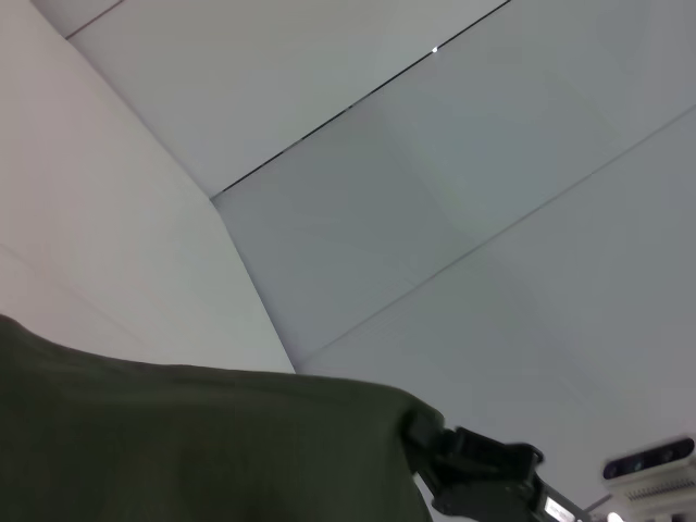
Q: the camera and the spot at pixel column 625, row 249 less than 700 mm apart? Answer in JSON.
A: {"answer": false}
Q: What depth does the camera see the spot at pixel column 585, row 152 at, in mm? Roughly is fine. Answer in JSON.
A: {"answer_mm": 1020}
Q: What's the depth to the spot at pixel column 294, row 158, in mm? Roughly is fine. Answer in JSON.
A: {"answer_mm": 1212}
